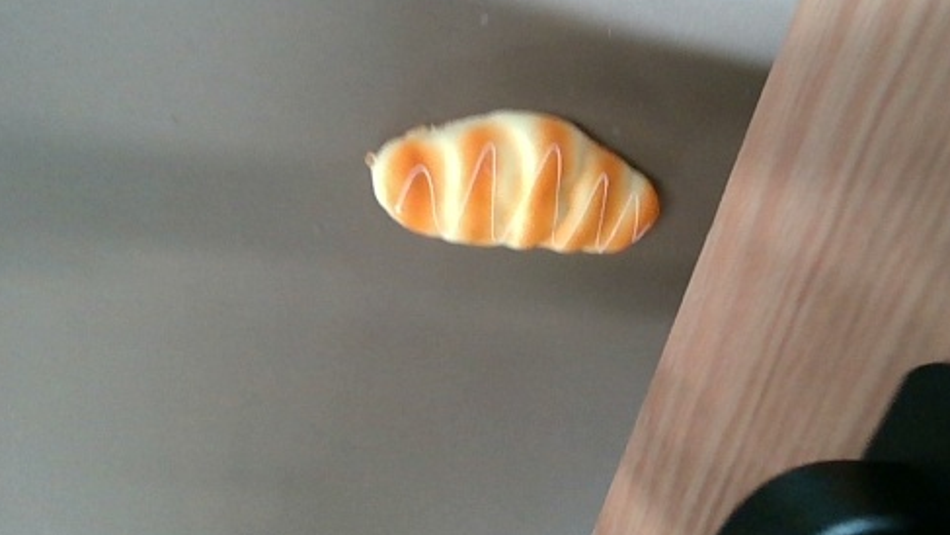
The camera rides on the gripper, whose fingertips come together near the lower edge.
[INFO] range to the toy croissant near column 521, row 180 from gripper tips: 18.9 cm
